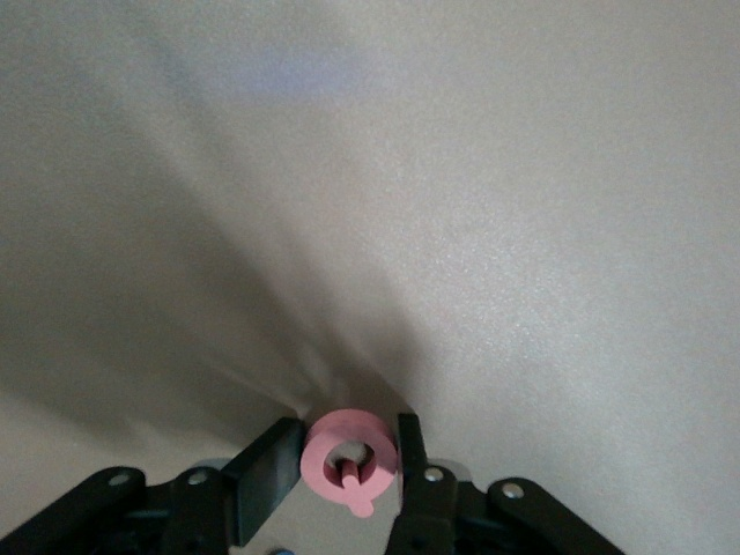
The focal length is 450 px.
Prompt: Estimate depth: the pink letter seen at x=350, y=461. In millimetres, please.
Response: about 155 millimetres

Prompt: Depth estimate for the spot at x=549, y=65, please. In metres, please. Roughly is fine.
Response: about 0.13 metres

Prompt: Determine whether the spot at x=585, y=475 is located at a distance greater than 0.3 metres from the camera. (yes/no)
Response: no

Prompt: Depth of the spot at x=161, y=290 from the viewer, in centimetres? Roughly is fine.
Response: about 13 centimetres

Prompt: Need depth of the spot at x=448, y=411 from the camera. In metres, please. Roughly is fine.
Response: about 0.15 metres

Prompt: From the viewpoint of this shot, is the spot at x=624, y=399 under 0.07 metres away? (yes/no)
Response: no

